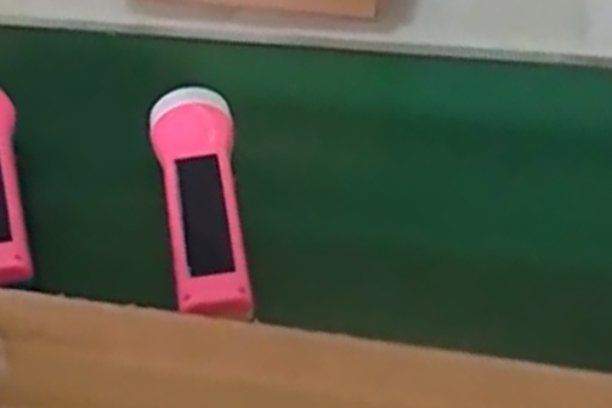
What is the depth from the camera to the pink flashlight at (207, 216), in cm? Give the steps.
Edges: (187, 86), (212, 316)
True span across the view: about 14.2 cm
Span in the image = sqrt((212 - 187)^2 + (316 - 86)^2) = 231 px
Focal length: about 920 px
Depth = focal length * true span / span in the image = 920 * 14.2 / 231 = 56.6 cm
